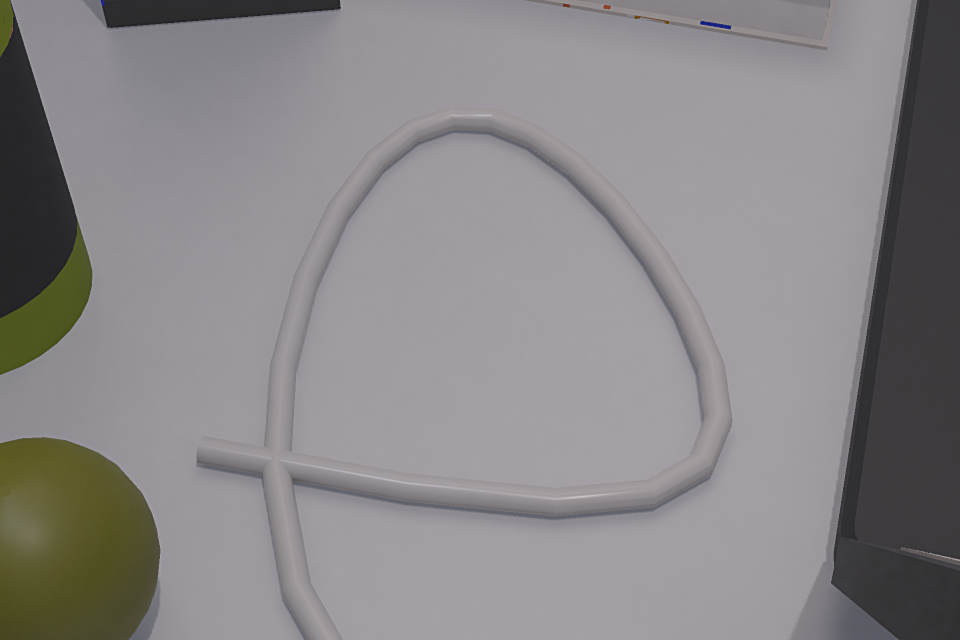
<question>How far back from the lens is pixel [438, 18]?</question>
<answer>372 millimetres</answer>
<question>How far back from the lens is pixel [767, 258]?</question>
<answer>320 millimetres</answer>
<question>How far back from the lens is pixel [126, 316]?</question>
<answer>313 millimetres</answer>
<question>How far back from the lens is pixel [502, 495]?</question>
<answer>278 millimetres</answer>
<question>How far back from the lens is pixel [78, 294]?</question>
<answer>310 millimetres</answer>
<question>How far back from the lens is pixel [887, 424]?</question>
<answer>278 millimetres</answer>
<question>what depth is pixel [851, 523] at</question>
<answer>265 millimetres</answer>
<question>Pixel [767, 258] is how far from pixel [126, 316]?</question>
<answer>131 millimetres</answer>
